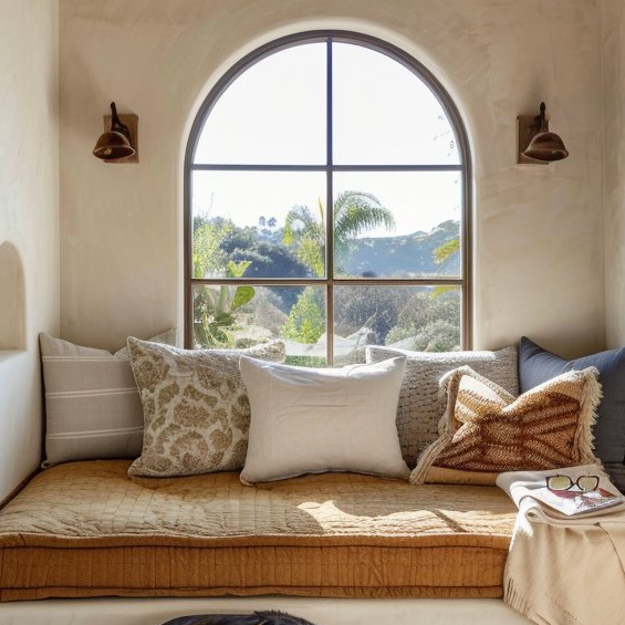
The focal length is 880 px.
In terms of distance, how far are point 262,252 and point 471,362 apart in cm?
102

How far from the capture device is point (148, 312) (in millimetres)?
3690

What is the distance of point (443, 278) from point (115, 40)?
5.62 ft

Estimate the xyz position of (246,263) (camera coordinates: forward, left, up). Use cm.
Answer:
(381, 29, 21)

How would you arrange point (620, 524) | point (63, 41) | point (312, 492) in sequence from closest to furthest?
1. point (620, 524)
2. point (312, 492)
3. point (63, 41)

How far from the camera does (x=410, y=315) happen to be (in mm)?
3789

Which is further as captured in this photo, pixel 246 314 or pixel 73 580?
pixel 246 314

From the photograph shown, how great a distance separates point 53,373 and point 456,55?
2.06 metres

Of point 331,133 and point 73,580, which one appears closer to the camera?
point 73,580

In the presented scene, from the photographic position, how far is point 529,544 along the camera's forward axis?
2.57m

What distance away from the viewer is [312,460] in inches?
125

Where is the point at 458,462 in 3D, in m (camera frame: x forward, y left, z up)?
(3.10, -0.52, -0.53)

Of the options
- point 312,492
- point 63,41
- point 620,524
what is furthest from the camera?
point 63,41

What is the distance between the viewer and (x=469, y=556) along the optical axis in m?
2.63

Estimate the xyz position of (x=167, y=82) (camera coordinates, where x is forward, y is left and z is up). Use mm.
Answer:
(3634, 605, 963)

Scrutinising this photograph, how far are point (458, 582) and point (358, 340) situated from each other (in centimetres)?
136

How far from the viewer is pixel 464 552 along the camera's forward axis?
8.62ft

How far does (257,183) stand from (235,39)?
2.00 ft

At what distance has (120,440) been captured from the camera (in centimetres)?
341

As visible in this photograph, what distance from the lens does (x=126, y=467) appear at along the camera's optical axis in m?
3.35

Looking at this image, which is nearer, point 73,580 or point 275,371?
point 73,580

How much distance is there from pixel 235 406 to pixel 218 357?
0.21 metres

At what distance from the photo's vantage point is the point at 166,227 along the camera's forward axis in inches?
145
